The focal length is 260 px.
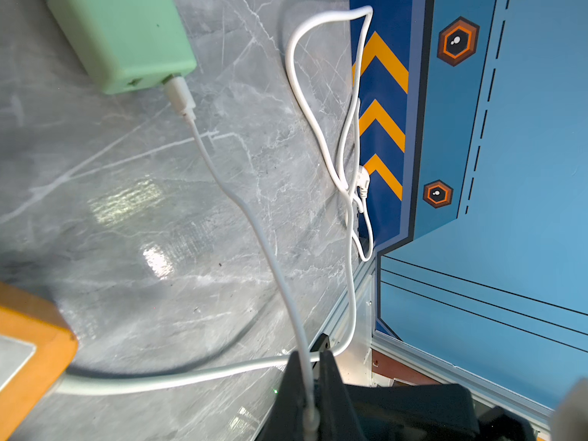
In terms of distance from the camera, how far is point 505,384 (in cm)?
51.5

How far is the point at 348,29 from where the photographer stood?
0.958 feet

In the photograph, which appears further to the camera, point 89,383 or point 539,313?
point 539,313

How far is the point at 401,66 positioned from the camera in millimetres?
351

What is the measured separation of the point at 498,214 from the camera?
367mm

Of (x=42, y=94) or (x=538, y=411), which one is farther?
(x=538, y=411)

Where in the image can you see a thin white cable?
[256,227]

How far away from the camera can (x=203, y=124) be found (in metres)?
0.174

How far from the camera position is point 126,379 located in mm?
166

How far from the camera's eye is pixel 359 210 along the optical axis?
1.466ft

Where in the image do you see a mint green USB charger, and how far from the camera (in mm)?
[125,37], 108 mm

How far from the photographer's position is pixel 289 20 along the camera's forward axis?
216 mm

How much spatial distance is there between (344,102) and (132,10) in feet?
0.818

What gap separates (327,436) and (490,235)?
0.449 meters

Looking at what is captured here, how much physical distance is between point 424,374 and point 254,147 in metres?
0.669

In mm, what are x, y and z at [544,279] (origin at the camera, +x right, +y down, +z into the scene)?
(392, 86, 372)

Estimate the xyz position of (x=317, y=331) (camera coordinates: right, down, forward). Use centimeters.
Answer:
(3.6, 15.5, 38.2)

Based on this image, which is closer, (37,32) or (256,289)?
(37,32)

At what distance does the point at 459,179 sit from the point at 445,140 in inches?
2.43
